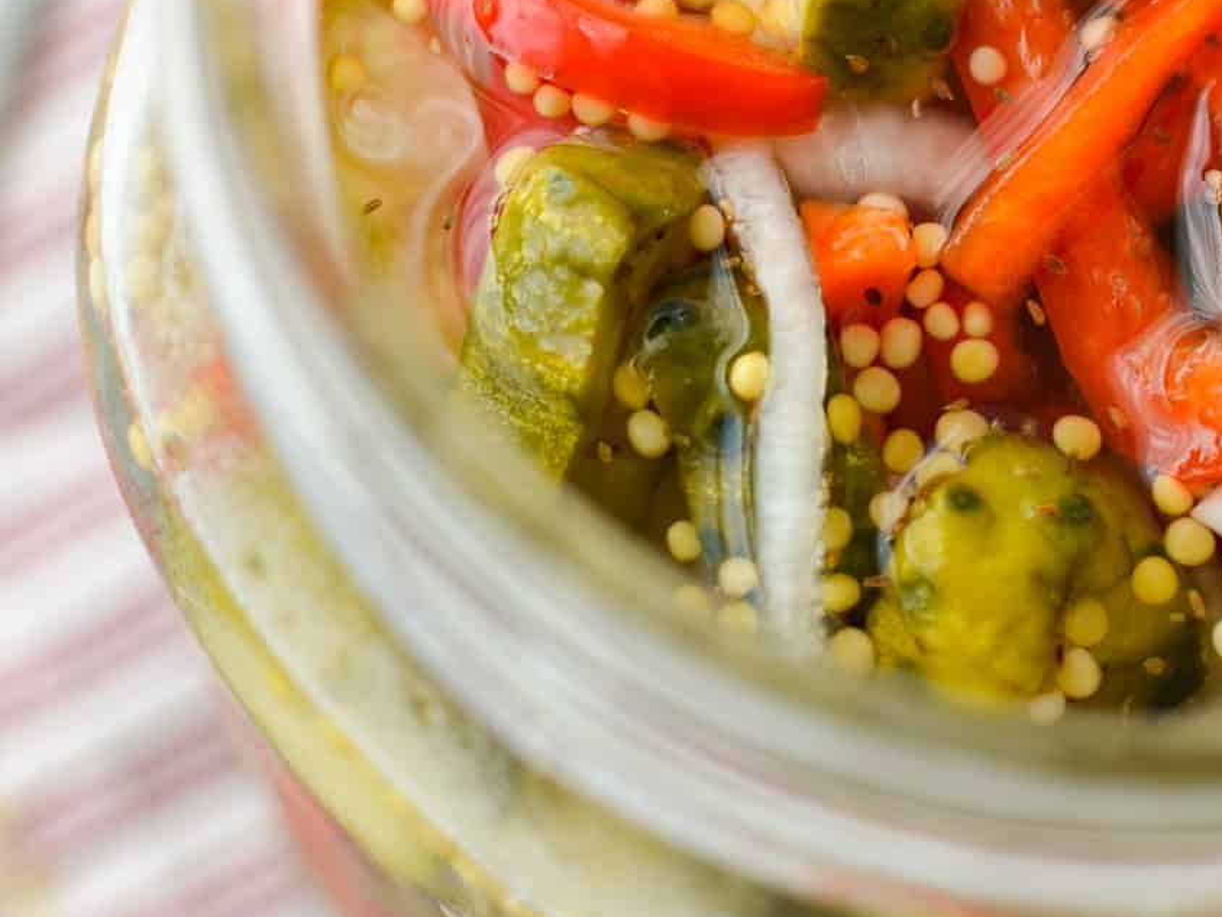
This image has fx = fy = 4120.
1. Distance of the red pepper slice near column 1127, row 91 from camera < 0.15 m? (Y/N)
N.
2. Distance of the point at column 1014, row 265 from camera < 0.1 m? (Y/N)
N.
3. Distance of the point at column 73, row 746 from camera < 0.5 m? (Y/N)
Y.
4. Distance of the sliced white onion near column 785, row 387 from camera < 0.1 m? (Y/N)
N.
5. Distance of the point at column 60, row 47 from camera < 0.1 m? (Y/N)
N.
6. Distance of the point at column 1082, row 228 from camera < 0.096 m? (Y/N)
N.
